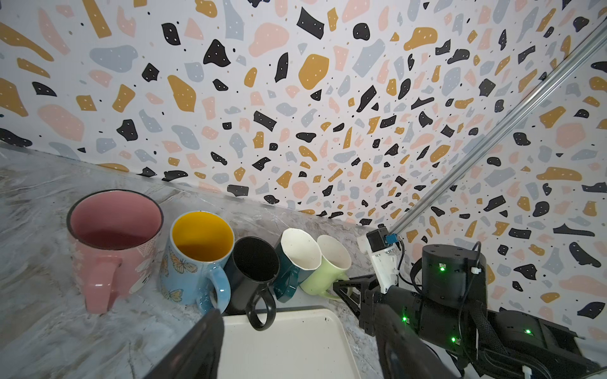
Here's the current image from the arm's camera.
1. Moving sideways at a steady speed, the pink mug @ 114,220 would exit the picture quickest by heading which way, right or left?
Left
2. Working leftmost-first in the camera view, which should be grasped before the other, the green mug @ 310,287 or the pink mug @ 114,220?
The pink mug
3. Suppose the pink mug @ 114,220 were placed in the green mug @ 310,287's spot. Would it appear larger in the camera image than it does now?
No
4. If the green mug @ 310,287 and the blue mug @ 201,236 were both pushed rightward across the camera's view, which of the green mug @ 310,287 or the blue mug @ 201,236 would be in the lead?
The green mug
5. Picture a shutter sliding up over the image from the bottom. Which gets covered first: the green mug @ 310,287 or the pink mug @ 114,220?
The green mug
